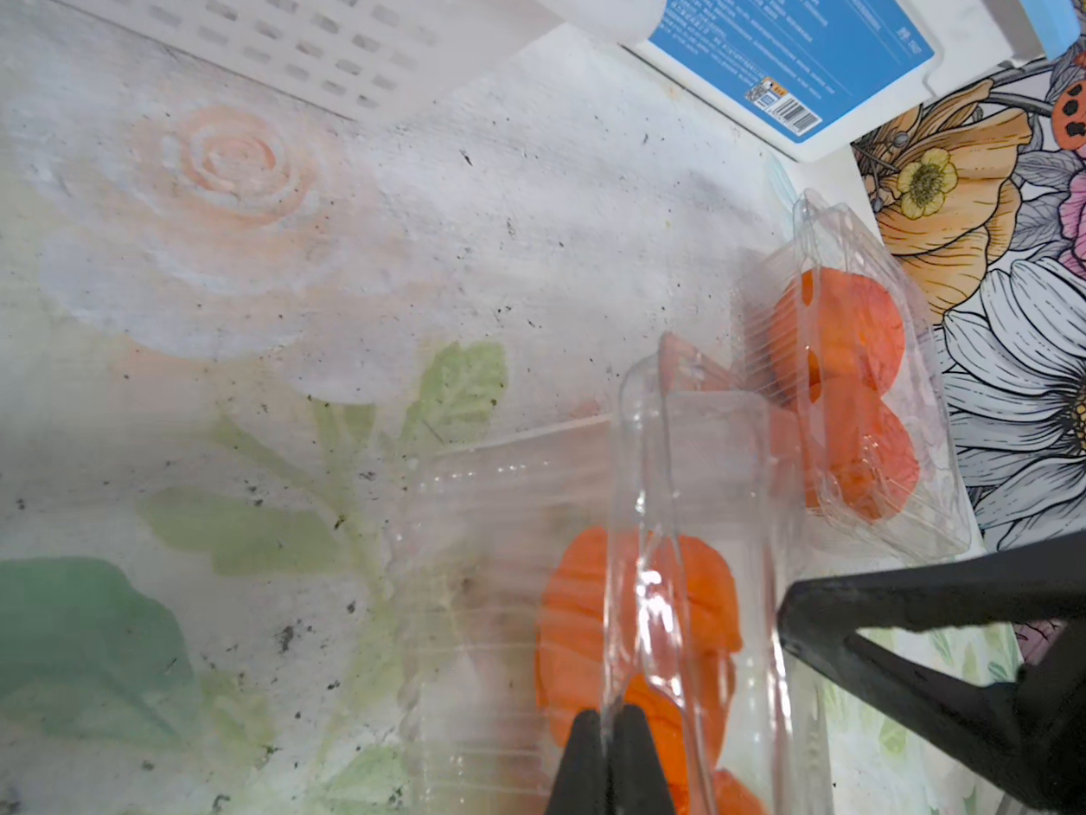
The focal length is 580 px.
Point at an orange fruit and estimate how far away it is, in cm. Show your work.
Location: (860, 322)
Edges: (769, 334), (903, 327)
Size in pixels = √((903 - 769)² + (334 - 327)²) = 134 px
Real size ≈ 7.4 cm
Depth = focal length · real size / size in pixels = 580 · 7.4 / 134 = 32.0 cm
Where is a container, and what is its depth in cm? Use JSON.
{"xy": [480, 549], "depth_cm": 18.7}
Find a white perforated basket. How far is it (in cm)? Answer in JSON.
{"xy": [353, 9], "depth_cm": 14.6}
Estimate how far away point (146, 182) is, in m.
0.153
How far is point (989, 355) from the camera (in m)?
0.573
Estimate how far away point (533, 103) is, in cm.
26.4
